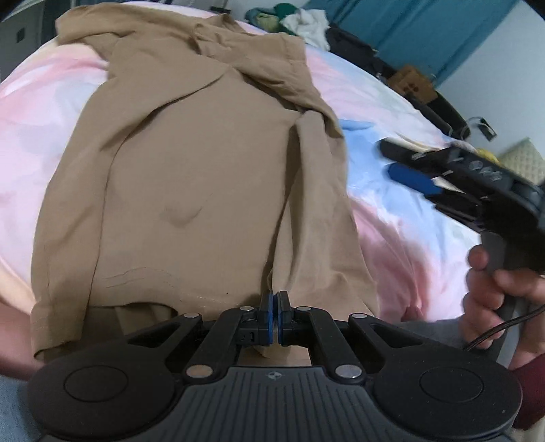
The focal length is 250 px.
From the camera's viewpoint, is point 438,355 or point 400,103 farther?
point 400,103

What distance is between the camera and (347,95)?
1.683 feet

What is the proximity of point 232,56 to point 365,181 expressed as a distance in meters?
0.289

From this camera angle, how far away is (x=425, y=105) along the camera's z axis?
1.113 metres

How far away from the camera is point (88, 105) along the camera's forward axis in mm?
175

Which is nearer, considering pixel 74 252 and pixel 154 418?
pixel 154 418

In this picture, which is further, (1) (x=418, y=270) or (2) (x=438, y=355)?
(1) (x=418, y=270)

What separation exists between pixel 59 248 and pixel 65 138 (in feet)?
0.369

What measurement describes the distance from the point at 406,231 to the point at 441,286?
4.85 inches

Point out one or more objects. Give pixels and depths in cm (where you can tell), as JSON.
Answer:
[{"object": "pastel bedspread", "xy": [392, 218], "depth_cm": 36.3}, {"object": "tan shirt", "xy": [191, 177]}, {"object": "cardboard box", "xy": [412, 82], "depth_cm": 135.2}]

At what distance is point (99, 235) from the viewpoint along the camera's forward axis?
14.6 centimetres

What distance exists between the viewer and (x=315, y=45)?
1000mm

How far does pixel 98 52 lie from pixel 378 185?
0.478 meters

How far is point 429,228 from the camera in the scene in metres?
0.403

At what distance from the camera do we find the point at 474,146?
4.354 feet

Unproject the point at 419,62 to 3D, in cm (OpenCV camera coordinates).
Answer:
(111.8, -133.8, 135.9)

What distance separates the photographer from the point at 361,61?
3.481ft

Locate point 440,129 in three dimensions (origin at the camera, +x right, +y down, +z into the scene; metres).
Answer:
(0.995, -0.641, 1.166)
